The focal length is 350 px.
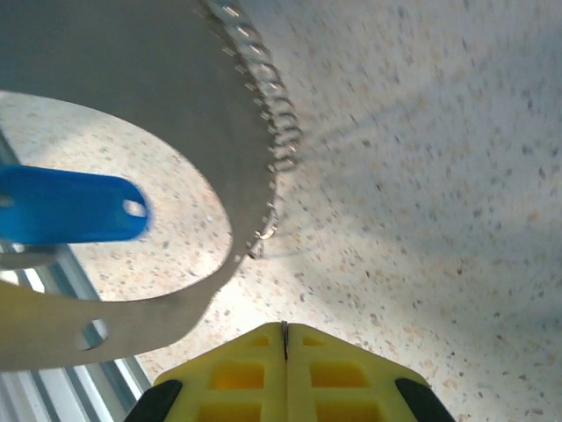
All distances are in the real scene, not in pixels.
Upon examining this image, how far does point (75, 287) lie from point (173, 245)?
0.094 meters

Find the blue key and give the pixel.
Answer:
[70, 207]

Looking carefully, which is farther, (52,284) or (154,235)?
(52,284)

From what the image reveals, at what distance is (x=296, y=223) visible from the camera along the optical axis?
187 mm

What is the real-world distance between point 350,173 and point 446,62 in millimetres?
72

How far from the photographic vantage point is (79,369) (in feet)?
0.761

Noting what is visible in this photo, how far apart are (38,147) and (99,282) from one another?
14.4 centimetres

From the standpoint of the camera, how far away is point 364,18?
7.54 inches

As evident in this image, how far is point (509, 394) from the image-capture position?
0.138 metres

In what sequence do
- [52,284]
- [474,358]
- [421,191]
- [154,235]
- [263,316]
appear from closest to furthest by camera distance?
1. [474,358]
2. [421,191]
3. [263,316]
4. [154,235]
5. [52,284]

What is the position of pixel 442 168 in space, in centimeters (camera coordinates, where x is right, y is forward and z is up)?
(7.6, 16.2, 2.2)

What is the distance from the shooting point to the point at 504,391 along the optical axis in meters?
0.138

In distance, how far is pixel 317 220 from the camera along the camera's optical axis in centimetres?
18.2

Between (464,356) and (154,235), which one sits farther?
(154,235)

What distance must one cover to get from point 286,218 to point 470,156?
0.311ft

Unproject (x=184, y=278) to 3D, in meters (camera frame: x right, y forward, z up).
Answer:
(-0.059, 0.208, -0.039)

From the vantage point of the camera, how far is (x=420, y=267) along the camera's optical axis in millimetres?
159

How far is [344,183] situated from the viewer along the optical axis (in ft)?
0.590

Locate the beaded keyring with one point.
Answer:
(263,114)
